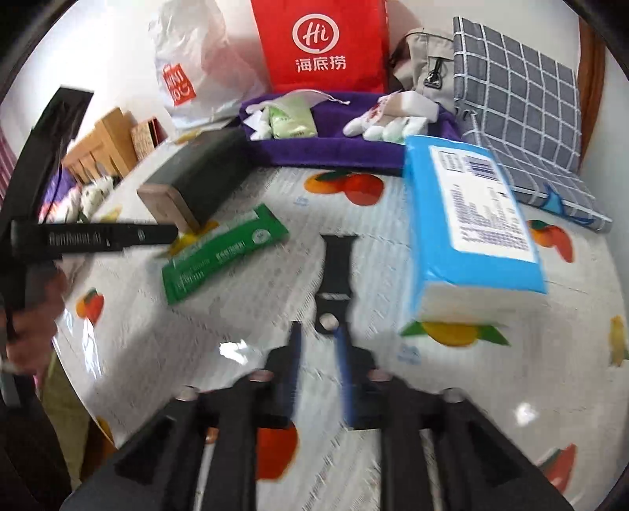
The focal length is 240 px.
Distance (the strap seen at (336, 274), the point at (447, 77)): 38.7 centimeters.
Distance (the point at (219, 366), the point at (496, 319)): 19.9 centimeters.
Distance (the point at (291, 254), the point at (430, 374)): 14.0 centimeters.
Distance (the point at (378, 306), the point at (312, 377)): 6.6 centimeters.
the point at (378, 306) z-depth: 16.5 centimeters.
